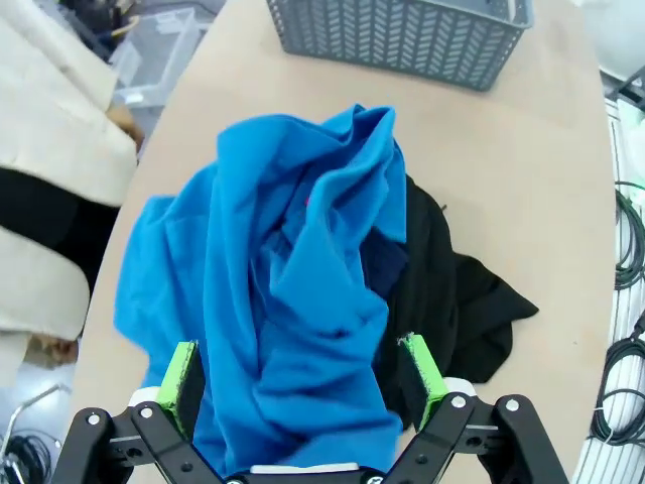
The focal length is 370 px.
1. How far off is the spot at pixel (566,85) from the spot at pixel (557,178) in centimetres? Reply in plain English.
Between the spot at pixel (557,178) and the spot at pixel (566,85), the distance is 16.3 cm.
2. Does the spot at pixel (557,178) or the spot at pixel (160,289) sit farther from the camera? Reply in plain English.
Depth comparison of the spot at pixel (557,178) and the spot at pixel (160,289): the farther is the spot at pixel (557,178).
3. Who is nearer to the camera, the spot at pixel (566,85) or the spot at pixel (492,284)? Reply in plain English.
Looking at the spot at pixel (566,85) and the spot at pixel (492,284), the camera sits closer to the spot at pixel (492,284).
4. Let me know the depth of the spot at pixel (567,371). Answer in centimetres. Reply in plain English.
In camera coordinates, the spot at pixel (567,371) has a depth of 31.5 cm.
